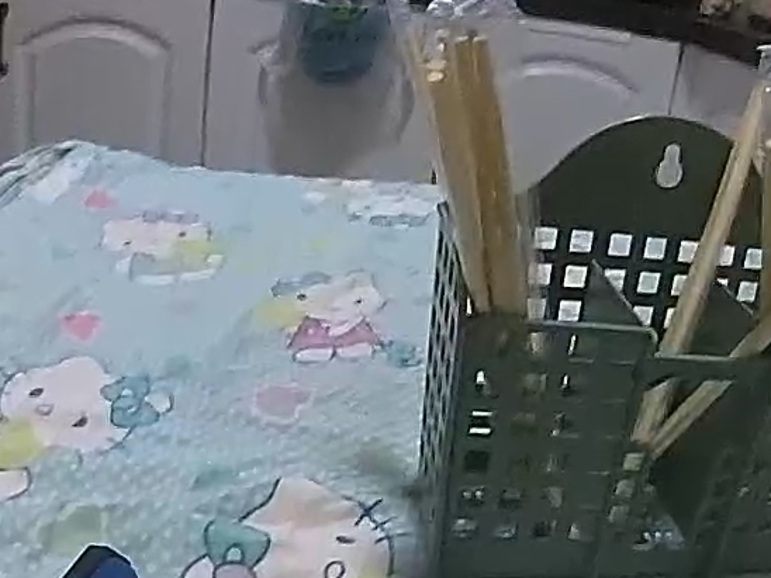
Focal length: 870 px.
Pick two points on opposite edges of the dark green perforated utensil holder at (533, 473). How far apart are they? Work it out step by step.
Physical size: about 17.5 cm
Opposite edges: (662, 117), (678, 576)
Apparent size = sqrt((678 - 662)^2 + (576 - 117)^2) = 459 px
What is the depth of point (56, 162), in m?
0.652
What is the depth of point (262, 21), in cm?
133.2
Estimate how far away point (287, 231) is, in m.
0.604
